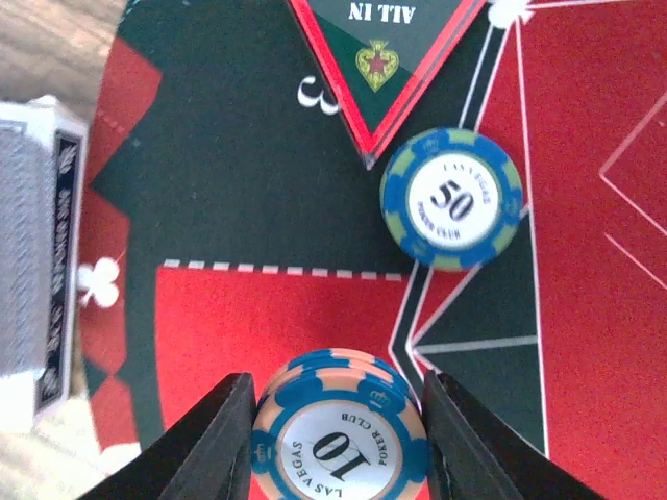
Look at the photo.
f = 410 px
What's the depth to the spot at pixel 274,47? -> 12.2cm
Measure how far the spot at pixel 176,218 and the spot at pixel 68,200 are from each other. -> 3.0cm
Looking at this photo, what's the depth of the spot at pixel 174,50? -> 12.2cm
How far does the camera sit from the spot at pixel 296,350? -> 12.8cm
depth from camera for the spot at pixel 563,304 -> 12.8cm
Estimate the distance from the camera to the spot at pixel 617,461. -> 13.2cm
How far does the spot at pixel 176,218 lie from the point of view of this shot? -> 12.5cm
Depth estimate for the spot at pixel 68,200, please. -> 11.6cm
